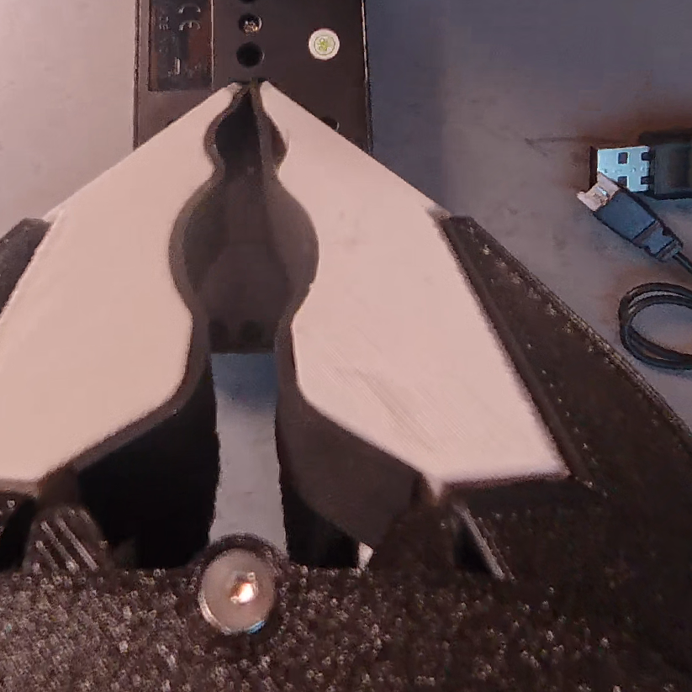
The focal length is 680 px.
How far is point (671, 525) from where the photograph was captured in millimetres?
72

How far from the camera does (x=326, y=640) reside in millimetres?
57

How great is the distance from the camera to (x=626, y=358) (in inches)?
7.31

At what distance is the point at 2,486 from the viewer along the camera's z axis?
65 mm

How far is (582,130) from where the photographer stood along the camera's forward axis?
17.9cm

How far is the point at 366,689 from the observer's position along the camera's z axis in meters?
0.056

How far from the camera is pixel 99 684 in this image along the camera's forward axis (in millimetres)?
53
